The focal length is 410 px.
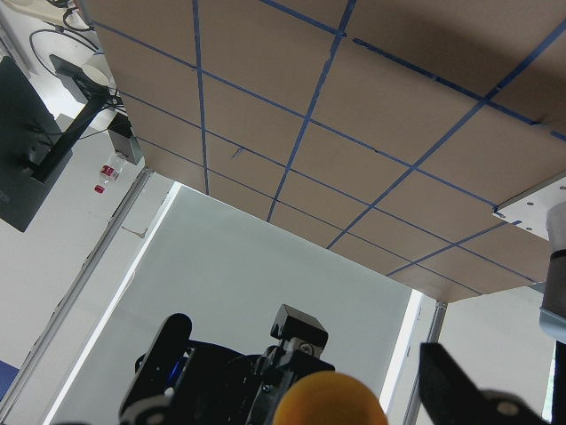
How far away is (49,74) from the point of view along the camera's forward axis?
1.31 meters

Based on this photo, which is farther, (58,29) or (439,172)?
(58,29)

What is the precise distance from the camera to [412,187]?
0.91m

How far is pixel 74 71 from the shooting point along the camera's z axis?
1.22 m

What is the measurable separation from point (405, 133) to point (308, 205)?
19.99 inches

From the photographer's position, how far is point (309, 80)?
28.91 inches

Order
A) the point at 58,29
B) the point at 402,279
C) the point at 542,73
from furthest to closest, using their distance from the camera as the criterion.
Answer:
the point at 402,279 → the point at 58,29 → the point at 542,73

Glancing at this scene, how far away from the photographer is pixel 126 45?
0.86m

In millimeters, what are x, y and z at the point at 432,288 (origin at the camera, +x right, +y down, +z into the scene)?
(524, 267, 1447)

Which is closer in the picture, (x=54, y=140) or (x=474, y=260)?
(x=474, y=260)

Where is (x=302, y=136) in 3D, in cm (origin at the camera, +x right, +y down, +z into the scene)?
(4.3, -16.6, 90.5)

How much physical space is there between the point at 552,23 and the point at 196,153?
3.050ft

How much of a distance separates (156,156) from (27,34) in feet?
1.58

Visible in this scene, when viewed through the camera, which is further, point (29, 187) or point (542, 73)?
point (29, 187)

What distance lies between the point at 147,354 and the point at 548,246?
0.91 m

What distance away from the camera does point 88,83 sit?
4.037 ft

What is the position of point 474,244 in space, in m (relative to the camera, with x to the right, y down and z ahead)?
(0.479, 0.079, 1.030)

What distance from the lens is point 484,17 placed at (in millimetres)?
502

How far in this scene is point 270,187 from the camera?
47.95 inches

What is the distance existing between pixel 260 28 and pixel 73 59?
29.88 inches

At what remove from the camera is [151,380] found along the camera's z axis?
1.004ft

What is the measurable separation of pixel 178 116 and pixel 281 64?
0.42m

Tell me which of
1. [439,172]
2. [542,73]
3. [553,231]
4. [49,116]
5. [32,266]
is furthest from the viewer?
[32,266]
